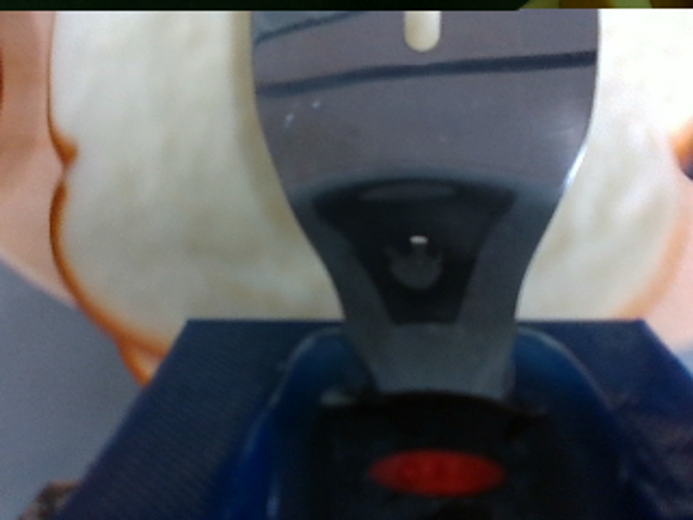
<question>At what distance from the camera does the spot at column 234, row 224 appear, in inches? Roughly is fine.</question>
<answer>4</answer>
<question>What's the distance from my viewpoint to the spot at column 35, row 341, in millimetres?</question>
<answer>146</answer>
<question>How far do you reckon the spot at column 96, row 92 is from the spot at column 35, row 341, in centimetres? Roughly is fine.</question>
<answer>7</answer>
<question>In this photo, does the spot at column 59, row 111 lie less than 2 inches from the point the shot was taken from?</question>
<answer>no</answer>
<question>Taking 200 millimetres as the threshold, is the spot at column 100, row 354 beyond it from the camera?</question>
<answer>no</answer>
